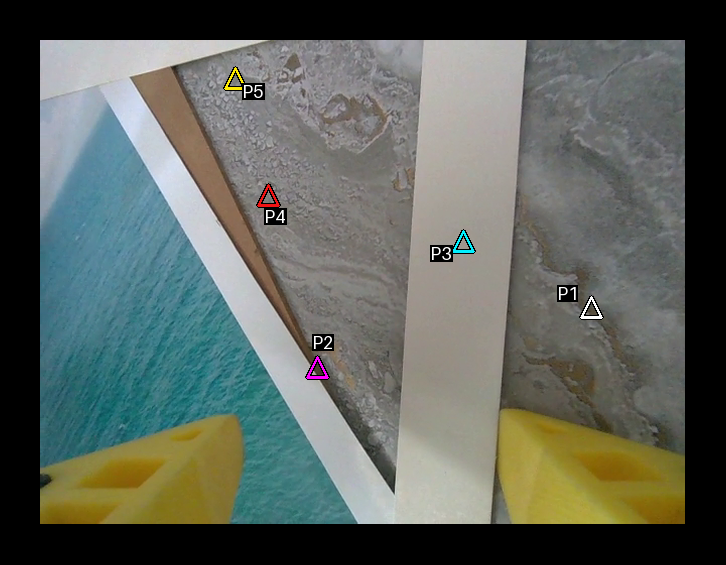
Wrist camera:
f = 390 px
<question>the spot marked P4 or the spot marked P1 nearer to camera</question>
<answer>The spot marked P1</answer>
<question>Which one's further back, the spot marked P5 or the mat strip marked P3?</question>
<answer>The spot marked P5</answer>
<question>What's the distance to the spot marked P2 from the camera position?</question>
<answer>About 11.9 centimetres</answer>
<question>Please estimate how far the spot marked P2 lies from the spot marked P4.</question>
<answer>About 5.7 centimetres</answer>
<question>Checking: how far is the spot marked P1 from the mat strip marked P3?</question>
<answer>About 3.2 centimetres</answer>
